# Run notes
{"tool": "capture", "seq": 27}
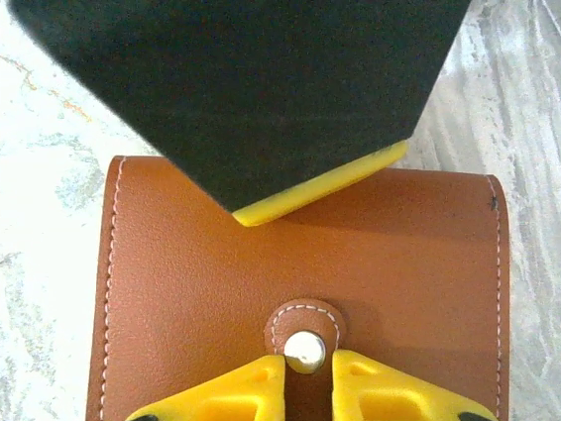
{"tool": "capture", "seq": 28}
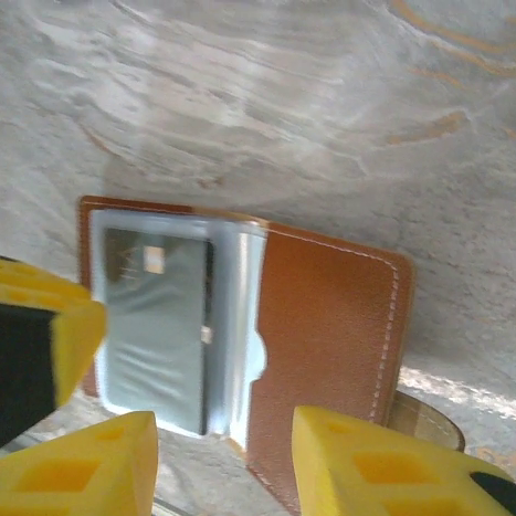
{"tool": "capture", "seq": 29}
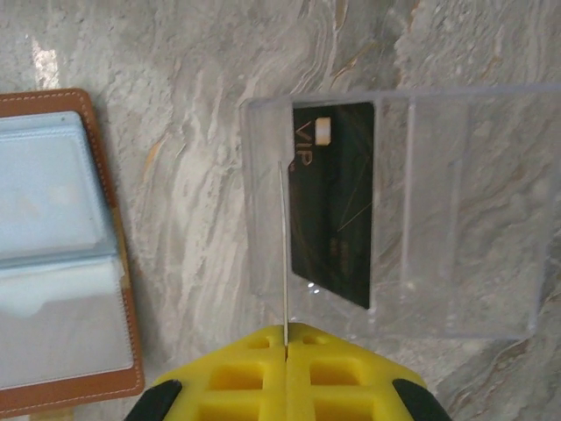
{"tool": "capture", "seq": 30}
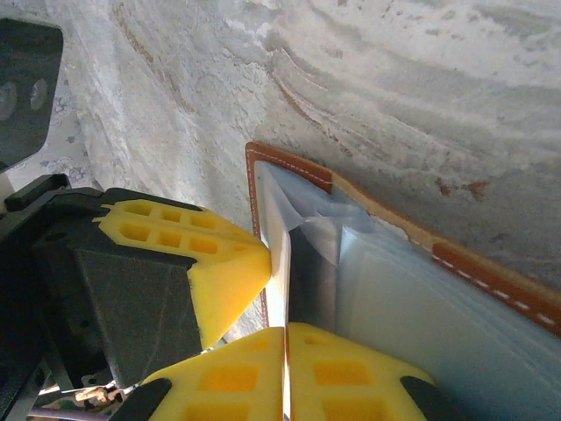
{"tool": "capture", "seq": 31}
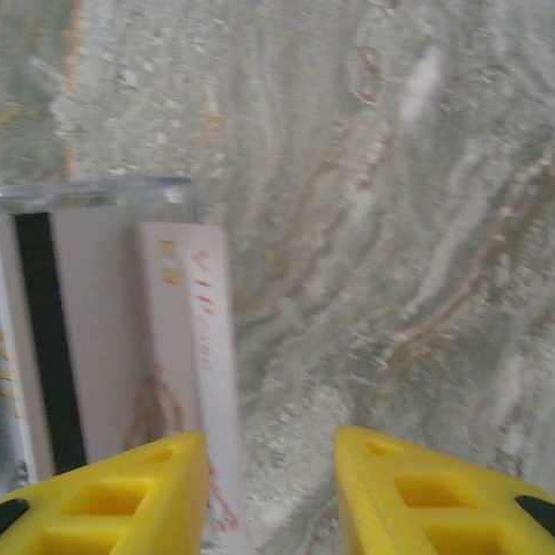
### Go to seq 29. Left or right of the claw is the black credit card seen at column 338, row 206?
right

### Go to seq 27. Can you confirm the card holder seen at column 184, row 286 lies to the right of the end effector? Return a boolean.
false

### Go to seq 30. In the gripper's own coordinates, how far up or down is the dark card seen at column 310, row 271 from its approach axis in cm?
up 1.7 cm

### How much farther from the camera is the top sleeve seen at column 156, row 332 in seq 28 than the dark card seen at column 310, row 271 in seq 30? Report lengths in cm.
9.4 cm

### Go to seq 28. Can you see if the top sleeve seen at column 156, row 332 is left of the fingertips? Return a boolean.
true

